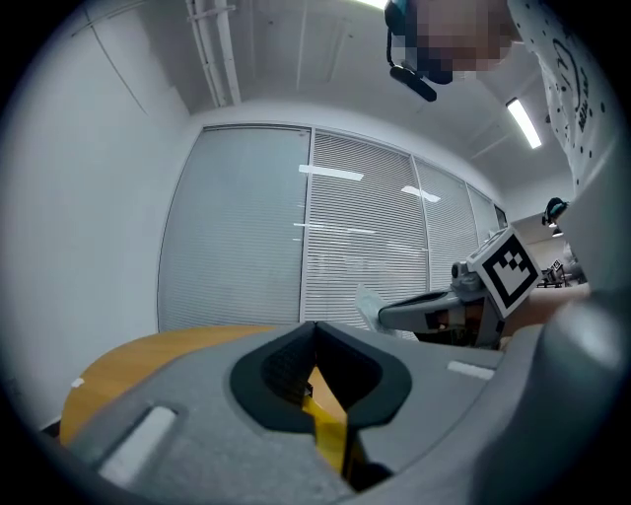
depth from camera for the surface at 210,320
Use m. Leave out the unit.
0.836
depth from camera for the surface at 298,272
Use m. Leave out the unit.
0.979
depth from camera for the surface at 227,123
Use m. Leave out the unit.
1.059
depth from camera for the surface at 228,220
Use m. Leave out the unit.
0.961
